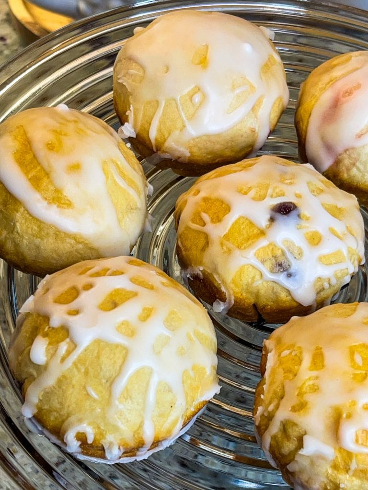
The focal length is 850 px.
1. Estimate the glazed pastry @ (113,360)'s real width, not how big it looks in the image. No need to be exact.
7 cm.
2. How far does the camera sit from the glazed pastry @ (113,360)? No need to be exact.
29 cm.
